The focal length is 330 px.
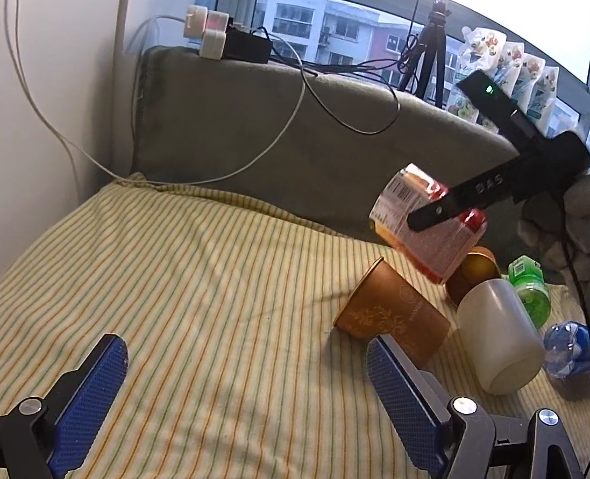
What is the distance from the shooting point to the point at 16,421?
49 millimetres

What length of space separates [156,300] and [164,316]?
21mm

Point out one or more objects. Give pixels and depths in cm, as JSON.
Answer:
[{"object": "striped yellow cushion", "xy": [173, 320], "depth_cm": 24.5}, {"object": "grey backrest", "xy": [307, 131], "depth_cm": 42.4}, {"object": "small tripod", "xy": [431, 45], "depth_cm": 46.4}, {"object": "white plastic cup", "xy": [501, 336], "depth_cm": 23.9}]

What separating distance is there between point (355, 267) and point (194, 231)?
188mm

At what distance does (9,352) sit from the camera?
16.3cm

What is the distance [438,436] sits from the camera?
0.066m

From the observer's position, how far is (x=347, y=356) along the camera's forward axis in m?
0.262

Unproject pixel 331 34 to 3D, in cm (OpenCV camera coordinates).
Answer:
(15.8, -74.4, 103.9)

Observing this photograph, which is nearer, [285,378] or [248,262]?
[285,378]

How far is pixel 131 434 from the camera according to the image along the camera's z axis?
0.508 feet

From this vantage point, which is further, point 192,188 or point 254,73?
point 192,188

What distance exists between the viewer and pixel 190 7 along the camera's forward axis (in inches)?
13.96

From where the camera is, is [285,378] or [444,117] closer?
[285,378]

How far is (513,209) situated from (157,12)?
690 millimetres

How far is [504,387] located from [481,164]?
0.328m

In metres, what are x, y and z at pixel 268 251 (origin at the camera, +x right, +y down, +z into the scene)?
(-0.029, 0.013, 0.364)

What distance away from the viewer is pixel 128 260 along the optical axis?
290mm

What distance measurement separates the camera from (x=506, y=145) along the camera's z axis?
0.426 m
